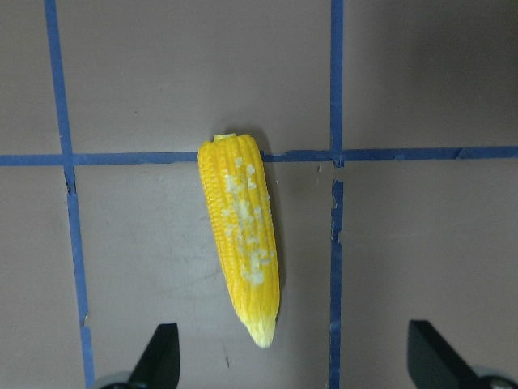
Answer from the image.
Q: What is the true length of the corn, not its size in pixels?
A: About 18.5 centimeters.
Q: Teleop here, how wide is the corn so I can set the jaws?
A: About 4.7 centimeters.
